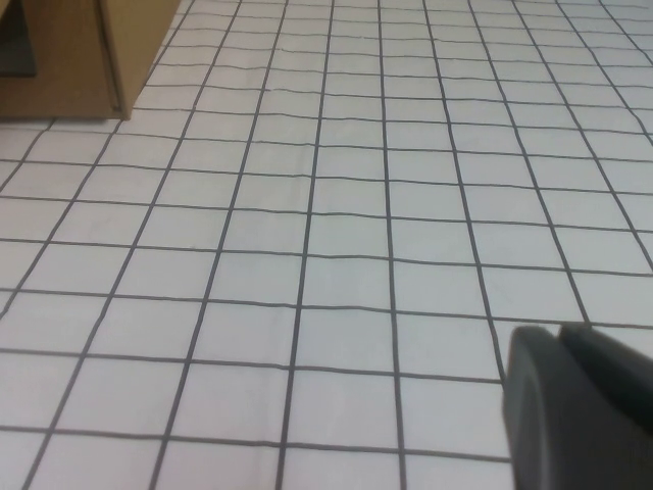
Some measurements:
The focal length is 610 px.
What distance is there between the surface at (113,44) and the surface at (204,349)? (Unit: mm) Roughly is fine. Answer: Best guess: 235 mm.
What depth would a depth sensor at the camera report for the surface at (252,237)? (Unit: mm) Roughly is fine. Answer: Looks like 351 mm.
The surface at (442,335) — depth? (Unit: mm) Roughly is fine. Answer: Approximately 298 mm.
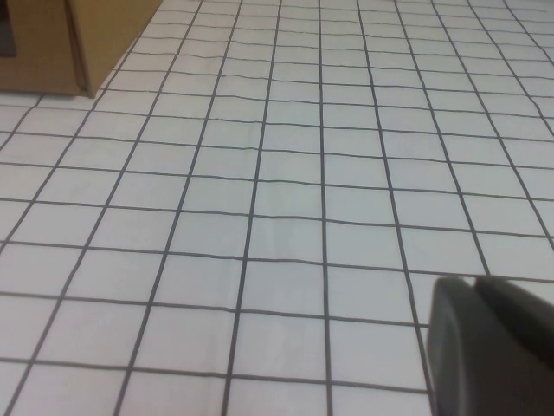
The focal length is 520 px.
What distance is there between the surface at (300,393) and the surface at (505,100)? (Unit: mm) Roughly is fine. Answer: Best guess: 353 mm.
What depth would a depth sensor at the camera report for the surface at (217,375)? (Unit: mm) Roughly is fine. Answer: Looks like 252 mm.
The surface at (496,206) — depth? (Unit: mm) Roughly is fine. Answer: Approximately 358 mm.
